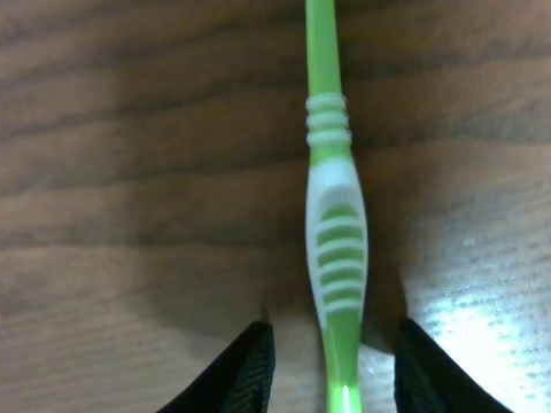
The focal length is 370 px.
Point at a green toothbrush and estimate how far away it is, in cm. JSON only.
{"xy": [336, 235], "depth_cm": 7.9}
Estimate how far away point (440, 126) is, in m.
0.08
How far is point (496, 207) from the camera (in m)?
0.09
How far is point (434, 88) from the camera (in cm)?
8.1
